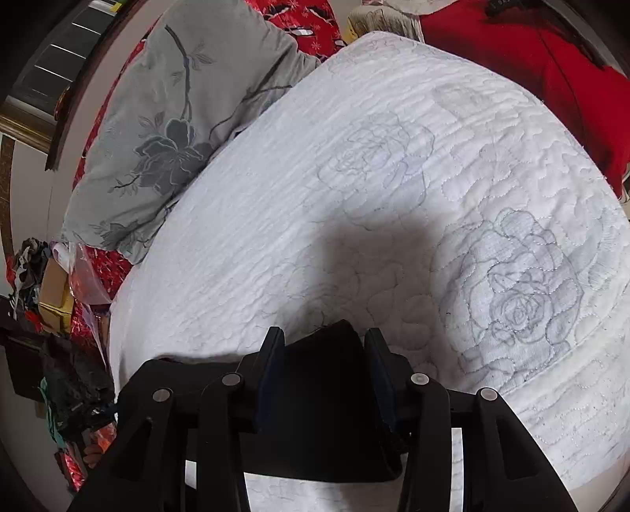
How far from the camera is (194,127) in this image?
0.294 meters

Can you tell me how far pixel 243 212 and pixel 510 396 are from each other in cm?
26.9

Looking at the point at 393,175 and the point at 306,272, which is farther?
the point at 306,272

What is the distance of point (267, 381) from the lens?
0.082 m

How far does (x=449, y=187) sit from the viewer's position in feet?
0.420

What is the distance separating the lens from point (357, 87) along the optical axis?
199mm

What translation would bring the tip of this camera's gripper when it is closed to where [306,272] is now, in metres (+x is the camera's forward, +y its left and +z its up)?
(0.044, 0.011, 0.035)

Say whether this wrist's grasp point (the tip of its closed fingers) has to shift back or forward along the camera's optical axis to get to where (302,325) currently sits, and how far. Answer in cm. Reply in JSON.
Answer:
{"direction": "forward", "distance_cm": 3.5}

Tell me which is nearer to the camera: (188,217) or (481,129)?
(481,129)

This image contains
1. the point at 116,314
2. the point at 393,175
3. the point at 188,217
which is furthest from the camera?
the point at 116,314

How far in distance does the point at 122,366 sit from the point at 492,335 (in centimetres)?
69.3

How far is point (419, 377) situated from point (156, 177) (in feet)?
1.556

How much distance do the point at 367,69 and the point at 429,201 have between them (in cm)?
19.9

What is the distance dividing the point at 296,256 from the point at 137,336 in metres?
0.416

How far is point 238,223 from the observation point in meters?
0.242

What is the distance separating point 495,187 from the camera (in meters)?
0.111

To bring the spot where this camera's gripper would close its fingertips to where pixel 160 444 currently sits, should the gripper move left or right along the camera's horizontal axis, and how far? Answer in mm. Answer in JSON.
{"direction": "left", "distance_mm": 45}

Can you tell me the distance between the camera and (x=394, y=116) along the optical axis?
0.535 feet

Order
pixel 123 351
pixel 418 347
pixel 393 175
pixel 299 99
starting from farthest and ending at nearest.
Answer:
pixel 123 351
pixel 299 99
pixel 393 175
pixel 418 347

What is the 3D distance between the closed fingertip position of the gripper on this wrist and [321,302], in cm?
3.4

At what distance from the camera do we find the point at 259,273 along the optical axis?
0.203 metres

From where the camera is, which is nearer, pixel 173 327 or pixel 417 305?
pixel 417 305

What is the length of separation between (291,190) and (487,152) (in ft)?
0.533

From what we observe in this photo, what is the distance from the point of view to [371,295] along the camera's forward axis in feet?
0.466

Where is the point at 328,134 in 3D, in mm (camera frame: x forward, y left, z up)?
(201, -7, 127)

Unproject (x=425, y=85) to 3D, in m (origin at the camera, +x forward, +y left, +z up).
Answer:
(0.154, -0.093, 0.165)

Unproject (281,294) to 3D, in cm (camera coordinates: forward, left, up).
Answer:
(18.2, 2.9, -1.9)
